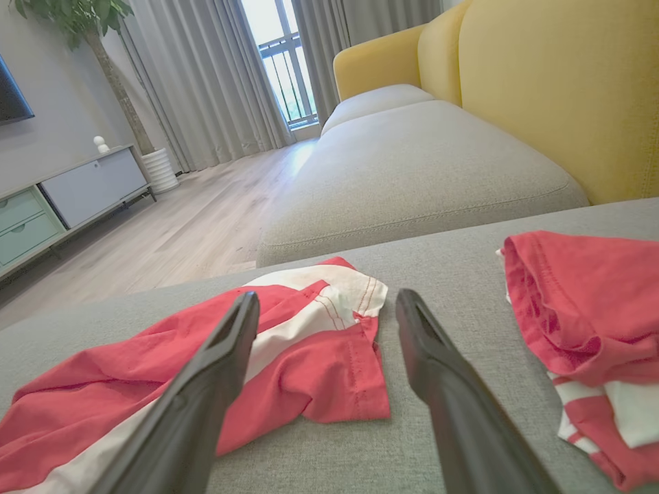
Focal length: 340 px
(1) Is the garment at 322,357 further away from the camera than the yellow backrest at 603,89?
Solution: Nope.
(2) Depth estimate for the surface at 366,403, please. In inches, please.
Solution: Roughly 7 in.
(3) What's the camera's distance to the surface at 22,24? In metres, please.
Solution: Roughly 2.38 m.
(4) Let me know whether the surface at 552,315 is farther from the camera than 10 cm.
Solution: Yep.
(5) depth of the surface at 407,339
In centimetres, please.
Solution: Roughly 9 cm.
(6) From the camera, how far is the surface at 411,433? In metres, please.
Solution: Roughly 0.18 m.
